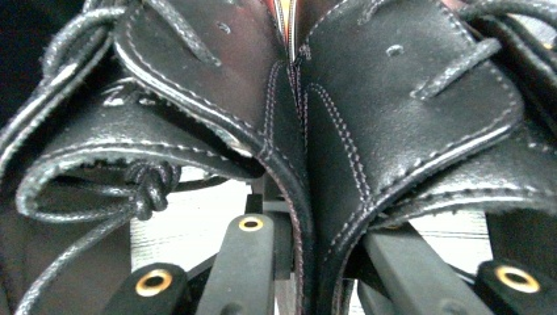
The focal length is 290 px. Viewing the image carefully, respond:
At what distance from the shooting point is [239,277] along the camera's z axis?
56mm

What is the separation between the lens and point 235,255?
2.44 inches

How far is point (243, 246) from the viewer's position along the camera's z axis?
64 mm
